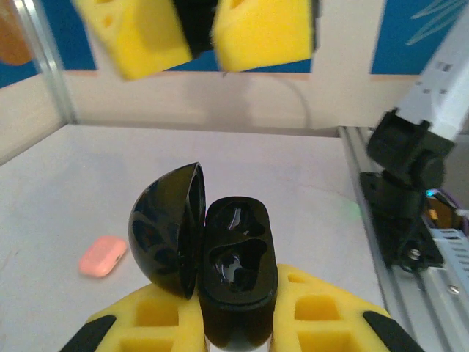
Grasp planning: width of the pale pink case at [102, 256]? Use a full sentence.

From the image, the width of the pale pink case at [102, 256] is estimated at 58 millimeters.

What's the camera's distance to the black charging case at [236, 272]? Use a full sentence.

The distance between the lens and the black charging case at [236, 272] is 78 millimeters.

